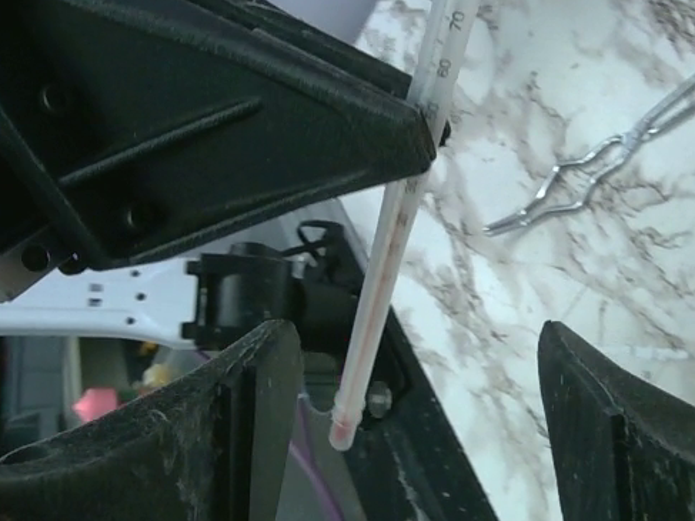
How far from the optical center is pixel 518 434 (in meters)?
0.39

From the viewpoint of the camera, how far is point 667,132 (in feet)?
1.07

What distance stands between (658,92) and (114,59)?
309 mm

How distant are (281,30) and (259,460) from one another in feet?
0.28

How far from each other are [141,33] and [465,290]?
35.4cm

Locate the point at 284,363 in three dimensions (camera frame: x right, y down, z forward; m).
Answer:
(-0.012, 0.021, 0.131)

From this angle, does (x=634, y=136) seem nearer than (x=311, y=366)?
Yes

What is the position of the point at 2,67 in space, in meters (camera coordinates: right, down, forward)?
(-0.068, -0.038, 0.133)

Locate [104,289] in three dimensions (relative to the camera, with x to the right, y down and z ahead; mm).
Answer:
(-168, 20, 464)

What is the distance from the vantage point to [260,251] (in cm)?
49.6

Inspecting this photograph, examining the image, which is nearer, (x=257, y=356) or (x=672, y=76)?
(x=257, y=356)

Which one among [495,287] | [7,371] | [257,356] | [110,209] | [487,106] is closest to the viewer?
[257,356]

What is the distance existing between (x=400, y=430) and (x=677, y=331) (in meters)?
0.25

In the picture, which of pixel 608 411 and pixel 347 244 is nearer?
pixel 608 411

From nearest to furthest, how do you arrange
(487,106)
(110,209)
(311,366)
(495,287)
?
(110,209) → (495,287) → (487,106) → (311,366)

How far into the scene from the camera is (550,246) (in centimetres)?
38.9

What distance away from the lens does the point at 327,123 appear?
0.12m

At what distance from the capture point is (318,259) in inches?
24.22

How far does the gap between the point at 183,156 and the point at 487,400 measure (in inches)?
12.89

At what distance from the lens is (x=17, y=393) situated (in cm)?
305.9

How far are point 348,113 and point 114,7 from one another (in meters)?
0.05

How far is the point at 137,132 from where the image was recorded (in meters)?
0.14

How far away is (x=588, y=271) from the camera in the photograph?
0.36 meters
